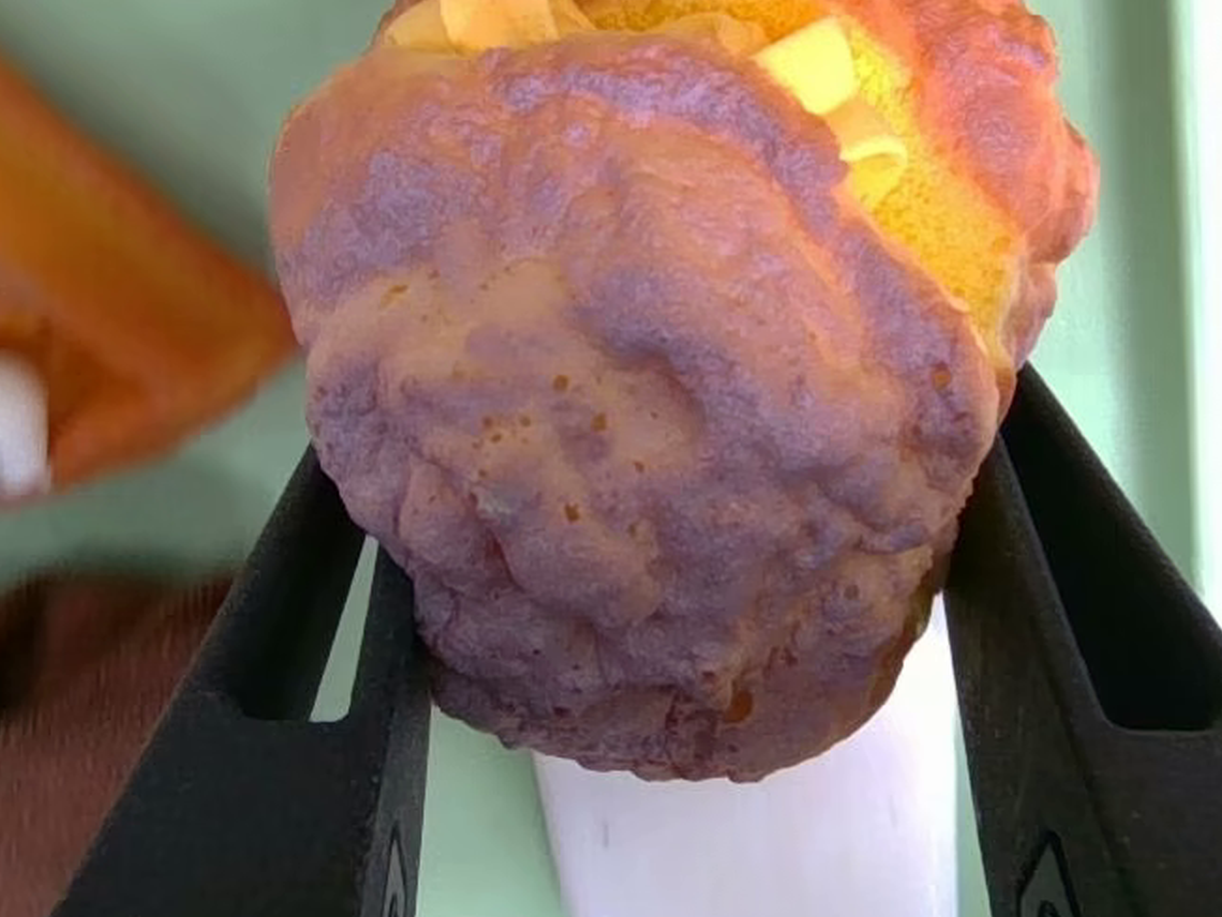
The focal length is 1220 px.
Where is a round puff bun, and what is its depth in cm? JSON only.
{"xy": [664, 349], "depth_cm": 8.7}
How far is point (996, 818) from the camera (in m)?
0.098
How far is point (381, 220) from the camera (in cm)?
9.5
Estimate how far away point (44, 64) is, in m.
0.168
